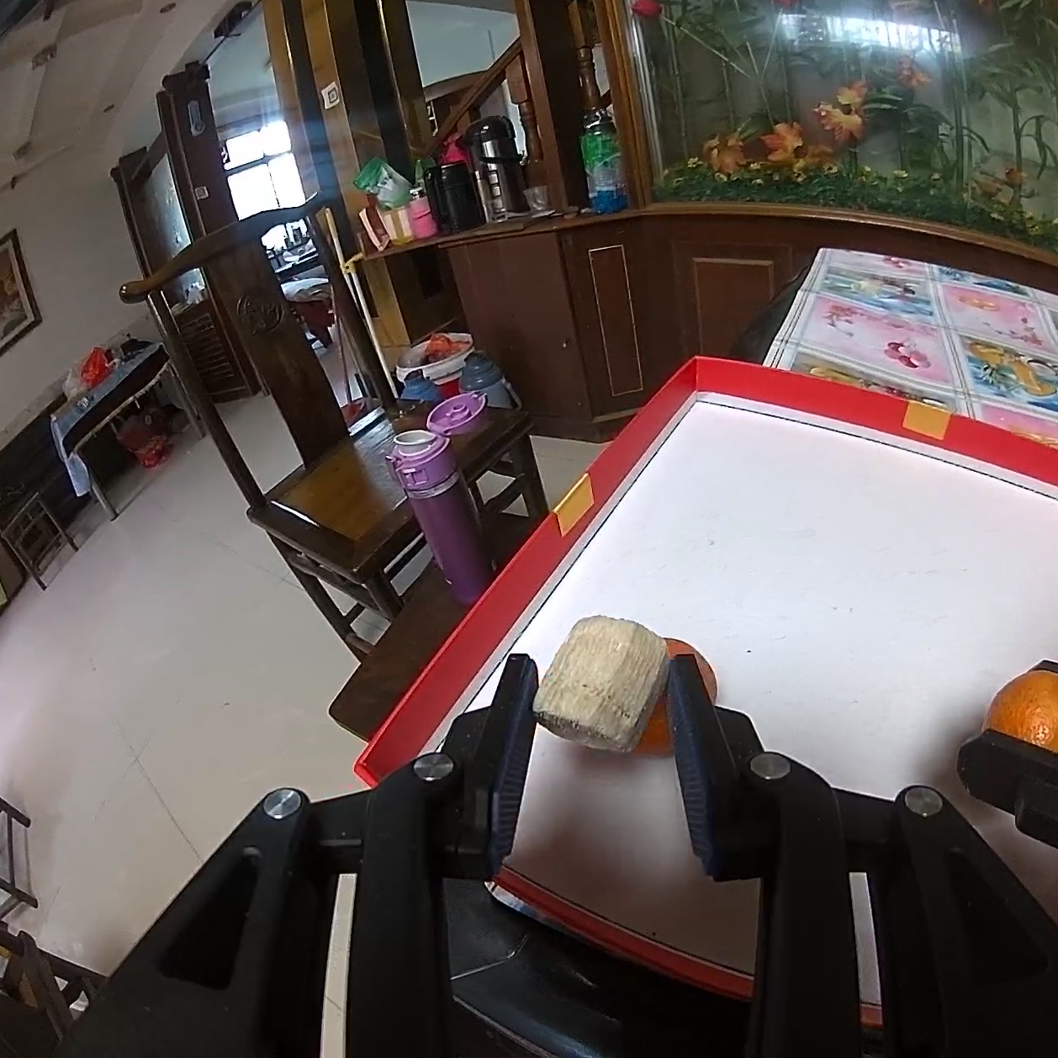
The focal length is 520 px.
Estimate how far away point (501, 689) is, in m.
0.104
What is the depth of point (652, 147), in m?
1.162
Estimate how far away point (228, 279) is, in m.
0.672
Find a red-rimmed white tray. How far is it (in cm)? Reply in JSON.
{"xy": [861, 558], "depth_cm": 19.3}
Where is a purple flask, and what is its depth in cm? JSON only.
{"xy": [422, 460], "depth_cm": 46.4}
